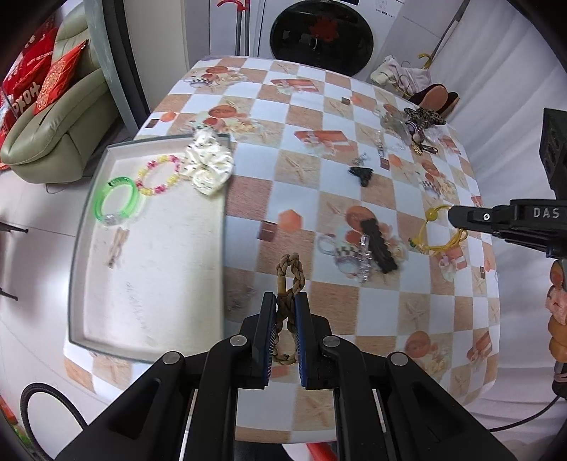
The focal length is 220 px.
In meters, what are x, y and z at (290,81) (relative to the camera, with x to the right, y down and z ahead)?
(0.009, -0.355, 0.386)

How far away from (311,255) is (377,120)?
348mm

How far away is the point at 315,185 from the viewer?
0.999 ft

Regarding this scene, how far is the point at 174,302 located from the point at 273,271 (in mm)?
123

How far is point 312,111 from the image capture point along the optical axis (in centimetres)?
36.2

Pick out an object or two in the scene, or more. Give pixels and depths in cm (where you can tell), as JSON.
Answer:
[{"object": "leopard-print bow", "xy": [424, 115], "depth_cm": 39.9}, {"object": "long black hair clip", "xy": [379, 244], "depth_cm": 28.4}, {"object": "brown braided cord bracelet", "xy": [288, 272]}, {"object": "pale floor", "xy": [44, 260]}, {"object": "round yellow bead", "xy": [431, 214], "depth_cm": 17.7}, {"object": "orange-and-white checked cloth", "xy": [308, 177], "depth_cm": 30.8}]

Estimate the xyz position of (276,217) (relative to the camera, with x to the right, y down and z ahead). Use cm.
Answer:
(-1.2, -3.2, 27.9)

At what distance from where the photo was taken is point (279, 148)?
12.50 inches

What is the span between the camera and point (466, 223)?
0.137 meters

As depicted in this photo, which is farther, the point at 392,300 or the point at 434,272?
the point at 434,272

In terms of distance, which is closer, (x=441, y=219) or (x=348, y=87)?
(x=441, y=219)

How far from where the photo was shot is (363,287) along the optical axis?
266 millimetres

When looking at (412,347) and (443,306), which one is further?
(443,306)

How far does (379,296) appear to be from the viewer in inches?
10.46

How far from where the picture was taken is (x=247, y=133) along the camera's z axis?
320 millimetres

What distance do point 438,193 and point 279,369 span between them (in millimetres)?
420

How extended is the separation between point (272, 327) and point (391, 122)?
0.471m

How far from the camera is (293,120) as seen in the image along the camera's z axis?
345 mm
